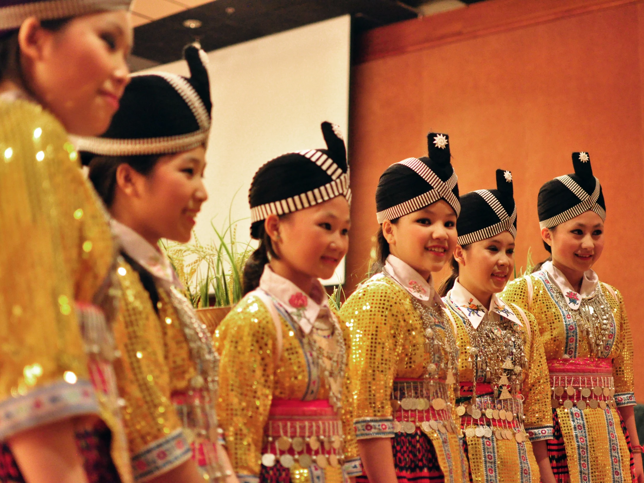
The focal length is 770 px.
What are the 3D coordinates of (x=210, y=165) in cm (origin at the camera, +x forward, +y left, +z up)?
(797, 116, 79)

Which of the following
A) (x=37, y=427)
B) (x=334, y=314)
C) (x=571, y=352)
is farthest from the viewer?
(x=571, y=352)

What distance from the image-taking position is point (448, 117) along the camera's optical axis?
6743 mm

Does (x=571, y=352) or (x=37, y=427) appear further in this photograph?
(x=571, y=352)

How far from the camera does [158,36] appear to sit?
25.6 ft

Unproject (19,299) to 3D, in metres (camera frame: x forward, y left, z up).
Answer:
(0.85, 0.34, -0.06)

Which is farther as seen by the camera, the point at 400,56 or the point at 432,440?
the point at 400,56

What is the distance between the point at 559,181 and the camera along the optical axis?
353 centimetres

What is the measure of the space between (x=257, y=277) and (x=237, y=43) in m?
6.21

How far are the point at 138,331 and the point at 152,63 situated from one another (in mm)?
7733

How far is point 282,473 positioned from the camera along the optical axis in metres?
1.82

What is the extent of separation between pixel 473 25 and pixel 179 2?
2652 mm

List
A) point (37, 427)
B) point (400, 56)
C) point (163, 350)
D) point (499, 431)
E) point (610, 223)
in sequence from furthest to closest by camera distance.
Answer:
point (400, 56) > point (610, 223) > point (499, 431) > point (163, 350) > point (37, 427)

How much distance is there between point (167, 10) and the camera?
23.6ft

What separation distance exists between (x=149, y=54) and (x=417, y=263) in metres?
6.52

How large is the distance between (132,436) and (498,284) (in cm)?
201

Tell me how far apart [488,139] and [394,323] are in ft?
14.6

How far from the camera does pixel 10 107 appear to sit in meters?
0.95

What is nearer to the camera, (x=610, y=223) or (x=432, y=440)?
(x=432, y=440)

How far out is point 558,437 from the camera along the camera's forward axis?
10.4ft

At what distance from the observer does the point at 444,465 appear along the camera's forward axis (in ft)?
7.54

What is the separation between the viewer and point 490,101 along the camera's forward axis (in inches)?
255

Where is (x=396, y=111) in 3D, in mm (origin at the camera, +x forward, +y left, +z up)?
(7085, -685, 1199)
